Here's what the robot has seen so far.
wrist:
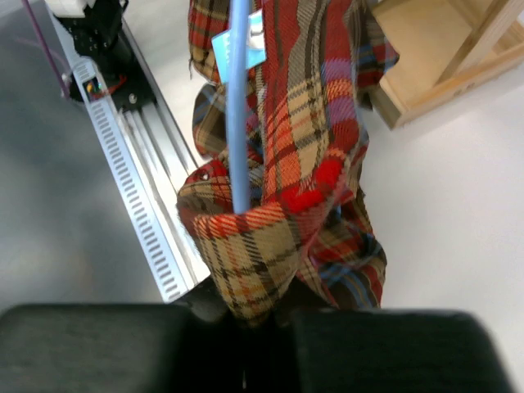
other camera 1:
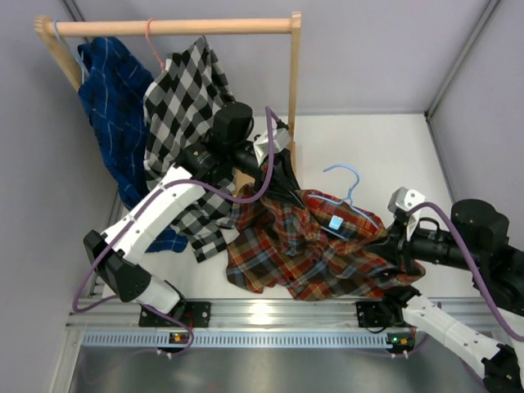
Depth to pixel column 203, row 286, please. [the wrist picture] 89 millimetres
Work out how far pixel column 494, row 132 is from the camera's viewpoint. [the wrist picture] 487 millimetres
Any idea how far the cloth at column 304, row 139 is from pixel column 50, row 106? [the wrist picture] 648 millimetres
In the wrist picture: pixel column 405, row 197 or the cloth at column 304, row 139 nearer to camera the cloth at column 304, row 139
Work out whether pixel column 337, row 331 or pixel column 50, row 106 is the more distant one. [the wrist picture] pixel column 50, row 106
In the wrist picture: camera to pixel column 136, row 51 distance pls 589 millimetres
